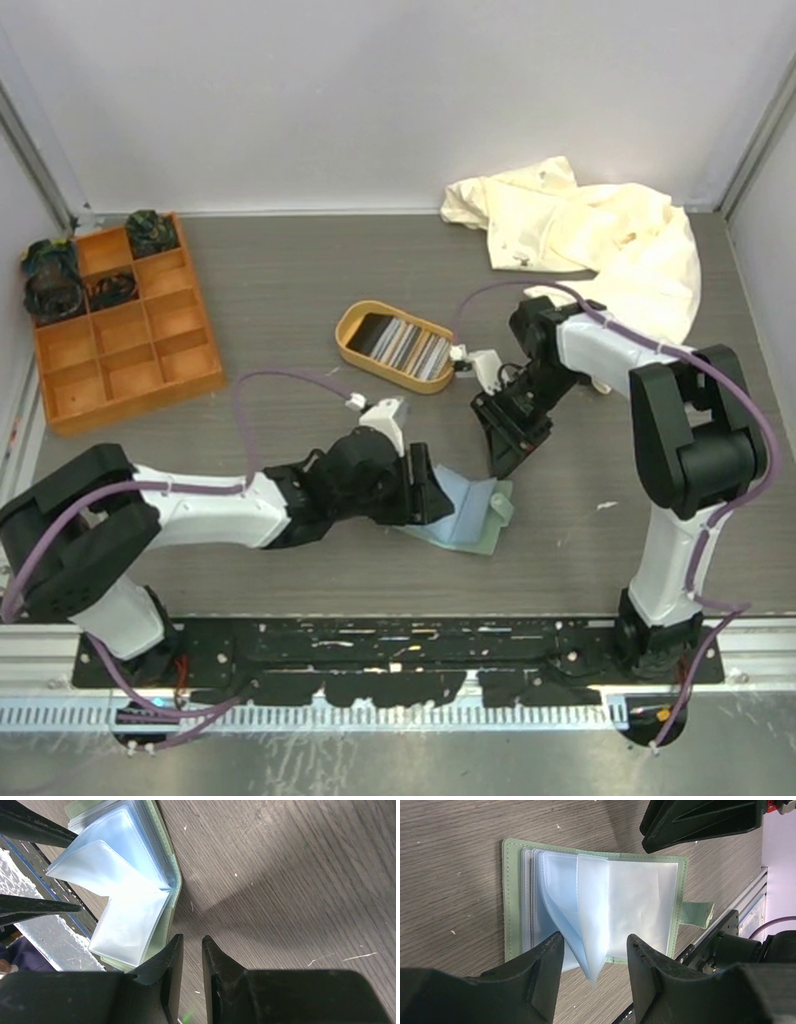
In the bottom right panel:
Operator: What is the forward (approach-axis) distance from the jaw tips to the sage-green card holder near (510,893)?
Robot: 1.7cm
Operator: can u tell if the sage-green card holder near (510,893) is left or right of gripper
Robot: Left
